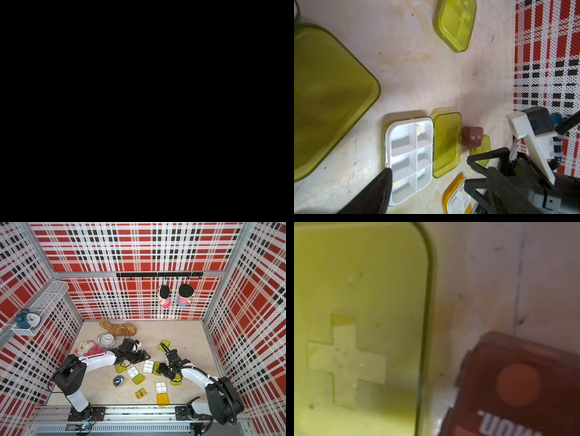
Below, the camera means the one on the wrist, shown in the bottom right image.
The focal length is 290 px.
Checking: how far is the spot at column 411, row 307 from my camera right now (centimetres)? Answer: roughly 10.1cm
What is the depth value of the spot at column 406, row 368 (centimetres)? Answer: roughly 10.6cm
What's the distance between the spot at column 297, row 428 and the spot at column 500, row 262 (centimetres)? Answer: roughly 10.5cm
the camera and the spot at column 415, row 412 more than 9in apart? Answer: no
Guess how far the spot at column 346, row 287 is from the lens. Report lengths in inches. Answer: roughly 4.1in
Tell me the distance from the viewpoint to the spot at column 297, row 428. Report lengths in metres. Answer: roughly 0.122m
